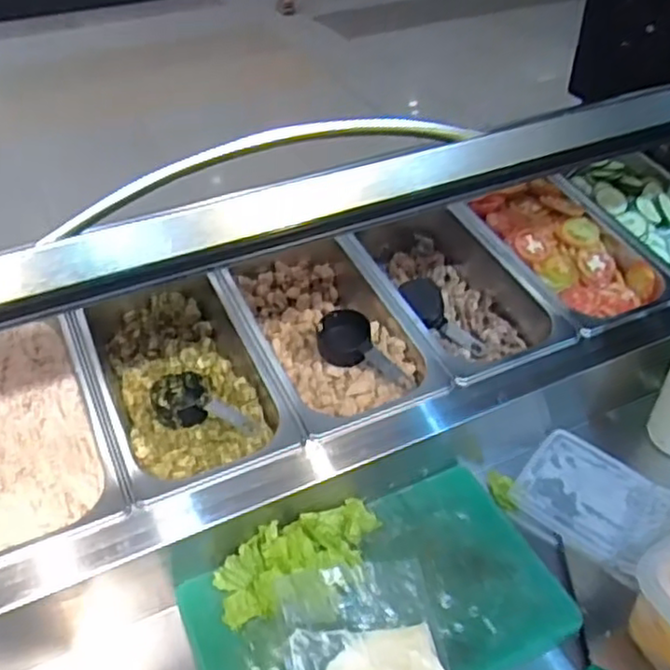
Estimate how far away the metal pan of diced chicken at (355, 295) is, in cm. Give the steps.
Edge pixels: (285, 250), (387, 416)
Real span ≈ 23.6 cm
Span in pixels = √((387 - 285)² + (416 - 250)²) = 195 px
Focal length ≈ 700 px
Depth = focal length × real span / span in pixels = 700 × 23.6 / 195 = 84.7 cm
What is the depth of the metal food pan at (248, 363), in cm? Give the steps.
Edge pixels: (117, 295), (187, 485)
Real span ≈ 22.6 cm
Span in pixels = √((187 - 117)² + (485 - 295)²) = 202 px
Depth = focal length × real span / span in pixels = 700 × 22.6 / 202 = 78.3 cm
